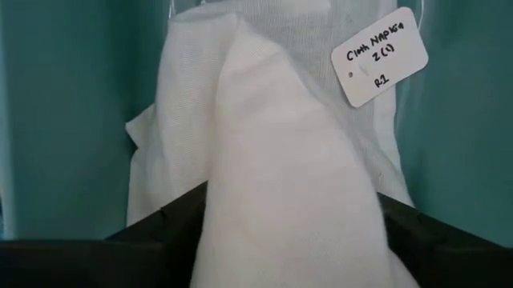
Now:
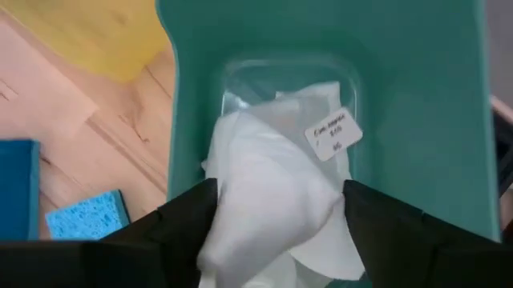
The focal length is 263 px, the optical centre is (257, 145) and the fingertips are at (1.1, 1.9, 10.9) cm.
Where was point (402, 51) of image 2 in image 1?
out of view
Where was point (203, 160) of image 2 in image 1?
[135, 115]
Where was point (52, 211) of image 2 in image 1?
out of view
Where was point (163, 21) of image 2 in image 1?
out of view
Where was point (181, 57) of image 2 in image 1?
out of view
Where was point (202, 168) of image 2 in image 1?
[130, 136]
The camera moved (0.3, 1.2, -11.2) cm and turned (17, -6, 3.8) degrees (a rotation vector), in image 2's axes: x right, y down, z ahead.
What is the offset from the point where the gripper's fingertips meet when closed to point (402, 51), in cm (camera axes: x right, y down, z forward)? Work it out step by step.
Match in image 1: out of view, so can't triangulate
Estimated depth ~ 18.9 cm
Right of the camera ~ 10.6 cm
Down from the camera ~ -6.9 cm
From the fingertips = (right, down, depth) - fingertips = (10.6, -6.9, 18.9) - (1.1, 1.9, 10.9) = (9.5, -8.8, 8.0) cm
Would closing now pinch that exact spot? no
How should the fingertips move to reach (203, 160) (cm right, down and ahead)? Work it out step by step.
Match in image 1: (135, 115)
Lens distortion: small
Corrected for the turn = (135, 115) rotated by (-17, 6, -3.8) degrees = (167, 200)
Disparity in y = 200 - 160 = 40 px
Pixels from centre = 200 - 145 = 55 px
Depth = (focal length * move down - pixels from centre * move ahead) / disparity = (263 * 1.2 - 55 * (-11.2)) / 40 = (315.6 - (-616)) / 40 = 931.6 / 40 = 23.3 cm
Right of the camera = (x - centre x) * depth / focal length = (203 - 257) * 23.3 / 263 = -4.8 cm
Down from the camera = (y - centre y) * depth / focal length = (160 - 145) * 23.3 / 263 = 1.3 cm
From the fingertips = (right, down, depth) - fingertips = (-4.8, 1.3, 23.3) - (1.1, 1.9, 10.9) = (-5.9, -0.6, 12.4) cm
Would closing now pinch that exact spot? no
